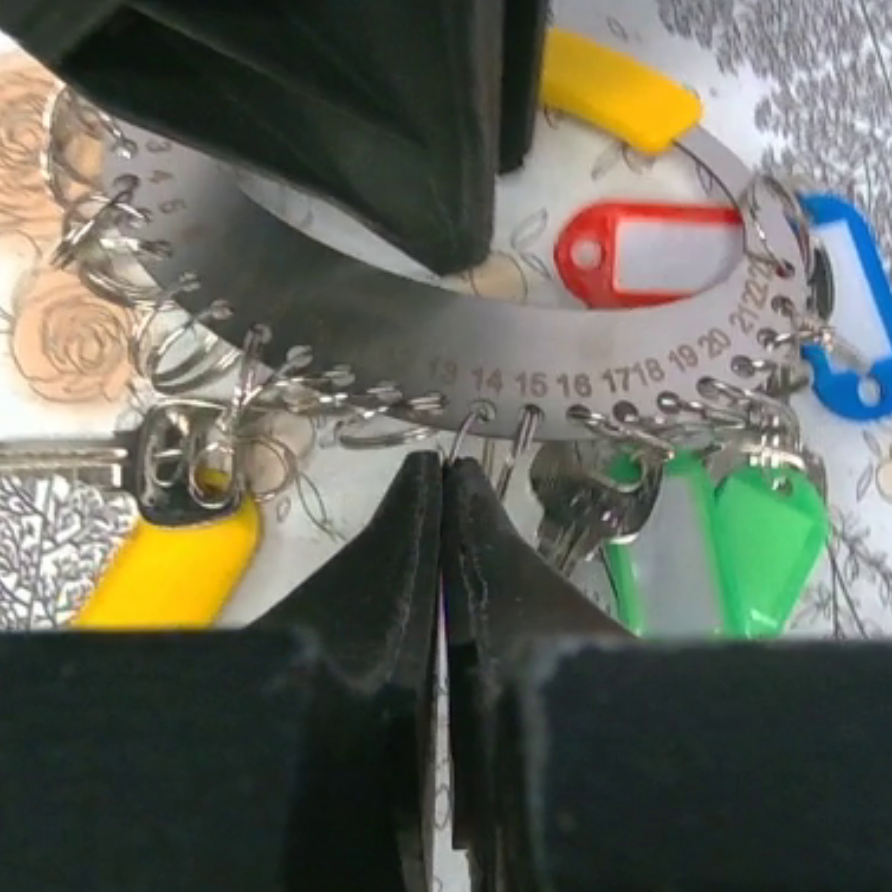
In top-left-origin pixel coordinates, is the y of the yellow grip seen at (x=595, y=83) minus the y of the green tag seen at (x=767, y=509) negative or positive? Answer in JSON.
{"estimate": "negative"}
Scanning the picture right to left like Arabic text, which would you reach first, the green tag seen at (x=767, y=509) or the yellow grip seen at (x=595, y=83)? Answer in JSON.
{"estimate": "the green tag"}
Which of the green tag seen at (x=767, y=509) or the yellow grip seen at (x=595, y=83) sits with a smaller gap to the image's lower border? Answer in JSON.
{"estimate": "the green tag"}
